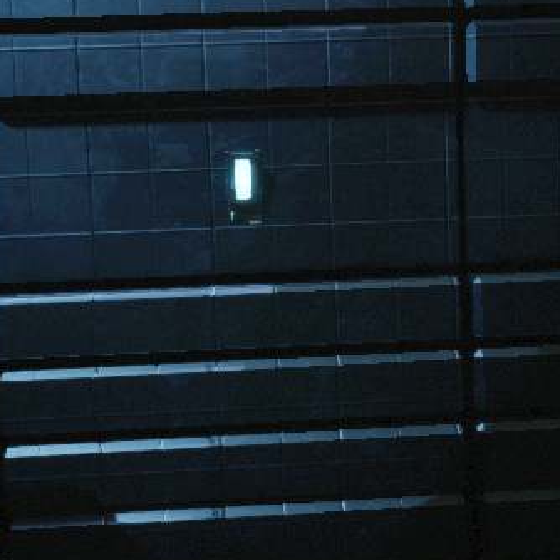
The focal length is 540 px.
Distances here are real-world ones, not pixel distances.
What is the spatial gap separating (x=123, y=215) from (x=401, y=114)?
3.74 meters

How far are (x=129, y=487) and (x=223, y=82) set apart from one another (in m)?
5.14

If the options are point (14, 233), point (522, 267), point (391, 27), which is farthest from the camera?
point (522, 267)

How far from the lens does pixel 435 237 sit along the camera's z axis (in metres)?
6.87

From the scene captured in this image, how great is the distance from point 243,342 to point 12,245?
315cm

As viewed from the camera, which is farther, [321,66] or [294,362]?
[294,362]

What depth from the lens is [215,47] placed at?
6.25 metres

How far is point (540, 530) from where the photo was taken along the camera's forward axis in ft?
23.7

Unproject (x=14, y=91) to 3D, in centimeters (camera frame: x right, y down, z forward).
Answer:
(-319, -228, 626)

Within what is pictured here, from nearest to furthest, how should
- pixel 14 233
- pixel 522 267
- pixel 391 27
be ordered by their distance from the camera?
pixel 391 27
pixel 14 233
pixel 522 267

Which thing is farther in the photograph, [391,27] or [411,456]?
[411,456]

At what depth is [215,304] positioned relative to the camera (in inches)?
263

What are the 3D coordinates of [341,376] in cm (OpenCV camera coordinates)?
(77, 117, 686)

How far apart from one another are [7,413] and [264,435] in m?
3.18

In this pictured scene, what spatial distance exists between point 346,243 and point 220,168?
186 cm

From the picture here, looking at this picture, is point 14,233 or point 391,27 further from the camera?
point 14,233

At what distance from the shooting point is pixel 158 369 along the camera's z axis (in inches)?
269

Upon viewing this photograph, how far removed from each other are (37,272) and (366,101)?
4.67 metres

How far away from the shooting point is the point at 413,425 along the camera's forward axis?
711cm

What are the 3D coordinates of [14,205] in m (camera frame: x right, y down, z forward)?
(-3.32, -0.96, 6.66)

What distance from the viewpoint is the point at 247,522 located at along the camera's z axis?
7.09 m

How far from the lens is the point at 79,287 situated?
7.04 meters

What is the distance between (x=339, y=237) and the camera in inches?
269
